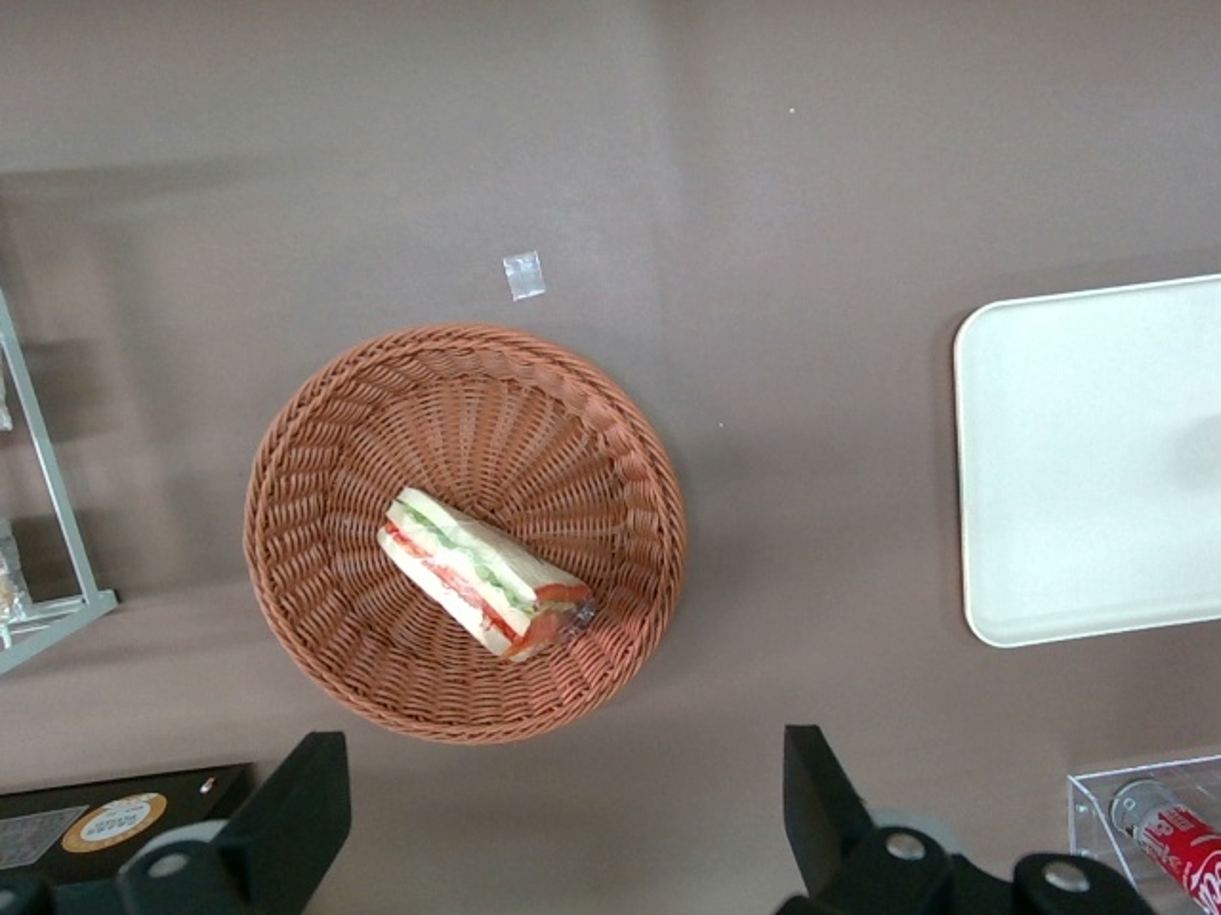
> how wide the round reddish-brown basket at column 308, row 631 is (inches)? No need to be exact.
About 12in across.
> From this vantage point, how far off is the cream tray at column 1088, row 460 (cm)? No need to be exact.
I'd say 55cm.
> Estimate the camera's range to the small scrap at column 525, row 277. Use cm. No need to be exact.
Somewhere near 52cm.
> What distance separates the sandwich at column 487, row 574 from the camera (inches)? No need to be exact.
Around 18in.
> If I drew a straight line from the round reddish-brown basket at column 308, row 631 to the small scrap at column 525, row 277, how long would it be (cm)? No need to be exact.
They're about 29cm apart.
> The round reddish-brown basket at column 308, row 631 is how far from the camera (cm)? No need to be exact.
It's about 52cm away.
